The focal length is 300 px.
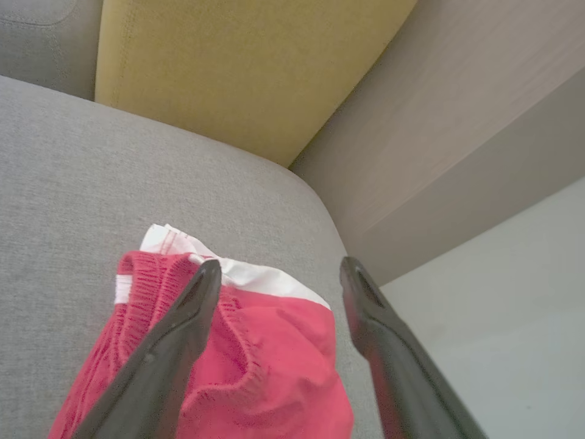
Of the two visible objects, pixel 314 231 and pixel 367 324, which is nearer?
pixel 367 324

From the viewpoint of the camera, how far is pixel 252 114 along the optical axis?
0.41 meters

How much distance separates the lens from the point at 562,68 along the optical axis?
275 millimetres

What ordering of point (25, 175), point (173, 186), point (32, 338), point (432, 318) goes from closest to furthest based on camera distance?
1. point (32, 338)
2. point (25, 175)
3. point (173, 186)
4. point (432, 318)

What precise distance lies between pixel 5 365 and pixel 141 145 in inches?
7.83

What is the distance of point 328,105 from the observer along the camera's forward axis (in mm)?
434

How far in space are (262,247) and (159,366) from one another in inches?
8.42

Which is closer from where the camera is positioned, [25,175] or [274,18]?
[25,175]

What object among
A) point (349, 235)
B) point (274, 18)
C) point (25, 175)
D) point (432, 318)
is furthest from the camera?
point (432, 318)

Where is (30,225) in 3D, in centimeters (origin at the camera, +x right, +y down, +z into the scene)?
(-16.2, 0.3, 17.4)

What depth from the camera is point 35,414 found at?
0.13 metres

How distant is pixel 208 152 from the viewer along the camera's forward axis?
325 mm

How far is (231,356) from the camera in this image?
15.9cm

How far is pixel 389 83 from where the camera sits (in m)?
0.41

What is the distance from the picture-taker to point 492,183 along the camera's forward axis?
38.5 centimetres

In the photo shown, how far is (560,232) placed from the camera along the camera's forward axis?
0.44m

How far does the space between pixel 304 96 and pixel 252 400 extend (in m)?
0.37

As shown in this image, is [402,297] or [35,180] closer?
[35,180]

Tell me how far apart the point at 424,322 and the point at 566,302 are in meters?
0.22

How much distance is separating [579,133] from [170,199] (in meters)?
0.43

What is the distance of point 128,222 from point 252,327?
0.403 feet

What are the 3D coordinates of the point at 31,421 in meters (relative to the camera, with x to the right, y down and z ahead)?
(-0.124, 0.095, 0.124)

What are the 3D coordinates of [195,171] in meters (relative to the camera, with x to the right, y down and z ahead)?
(-0.095, -0.046, 0.293)
